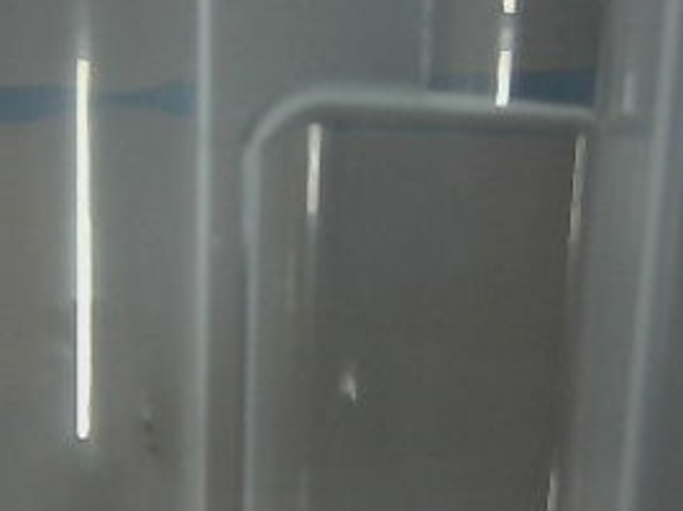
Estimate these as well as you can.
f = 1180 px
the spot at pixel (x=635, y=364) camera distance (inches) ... 12
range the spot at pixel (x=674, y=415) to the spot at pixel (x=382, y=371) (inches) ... 3
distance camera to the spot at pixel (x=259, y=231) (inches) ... 12
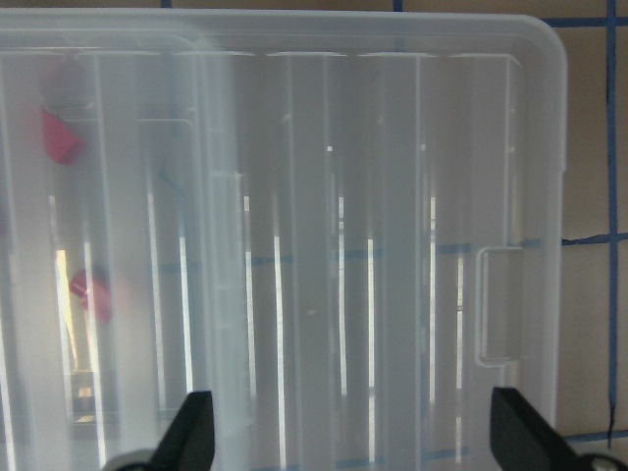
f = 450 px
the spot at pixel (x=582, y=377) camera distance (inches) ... 21
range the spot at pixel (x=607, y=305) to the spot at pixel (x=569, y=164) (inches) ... 7
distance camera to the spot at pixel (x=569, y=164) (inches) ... 20
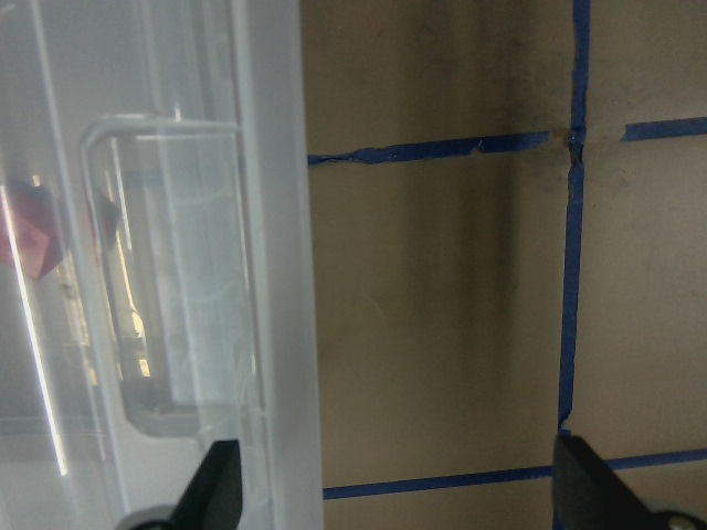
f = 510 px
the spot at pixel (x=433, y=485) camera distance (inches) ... 15
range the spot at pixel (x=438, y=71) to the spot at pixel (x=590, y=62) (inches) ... 3
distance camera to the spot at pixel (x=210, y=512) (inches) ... 5
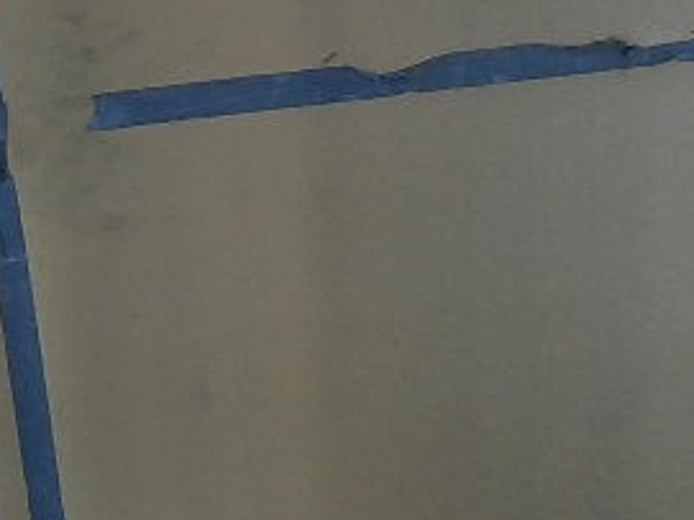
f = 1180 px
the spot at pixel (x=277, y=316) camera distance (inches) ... 14
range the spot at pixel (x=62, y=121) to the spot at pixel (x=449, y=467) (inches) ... 6
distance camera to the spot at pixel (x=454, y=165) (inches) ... 13
